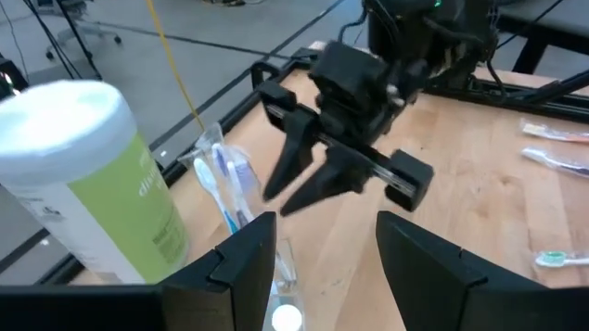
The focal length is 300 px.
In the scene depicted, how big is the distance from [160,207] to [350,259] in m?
0.23

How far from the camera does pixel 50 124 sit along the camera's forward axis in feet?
0.72

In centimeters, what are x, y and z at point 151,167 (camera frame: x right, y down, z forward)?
(-13.7, 0.2, 28.9)

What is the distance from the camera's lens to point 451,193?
43.5 cm

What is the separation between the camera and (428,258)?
7.1cm

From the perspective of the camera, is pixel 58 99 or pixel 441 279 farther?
pixel 58 99

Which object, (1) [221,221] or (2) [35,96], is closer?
(2) [35,96]

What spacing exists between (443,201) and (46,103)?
0.46 metres

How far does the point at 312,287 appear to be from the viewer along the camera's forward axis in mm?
340

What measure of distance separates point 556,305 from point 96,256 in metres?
0.34

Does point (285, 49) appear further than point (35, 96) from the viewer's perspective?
Yes

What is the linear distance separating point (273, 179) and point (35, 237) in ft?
5.78

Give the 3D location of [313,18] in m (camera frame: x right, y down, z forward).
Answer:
(0.226, -1.777, 3.627)

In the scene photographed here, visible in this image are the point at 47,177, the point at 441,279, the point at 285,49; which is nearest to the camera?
the point at 441,279

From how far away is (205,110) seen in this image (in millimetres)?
2262

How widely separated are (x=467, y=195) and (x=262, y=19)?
12.370ft

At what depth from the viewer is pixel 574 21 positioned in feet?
2.40

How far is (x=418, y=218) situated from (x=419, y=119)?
242mm

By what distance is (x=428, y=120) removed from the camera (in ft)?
1.87

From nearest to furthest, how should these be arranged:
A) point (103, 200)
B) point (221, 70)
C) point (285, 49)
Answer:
1. point (103, 200)
2. point (221, 70)
3. point (285, 49)

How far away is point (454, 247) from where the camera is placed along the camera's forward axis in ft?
0.25

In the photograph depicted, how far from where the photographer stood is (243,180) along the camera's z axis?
23.3 centimetres

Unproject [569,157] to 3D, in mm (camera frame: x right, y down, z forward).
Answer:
(447, -14, 480)
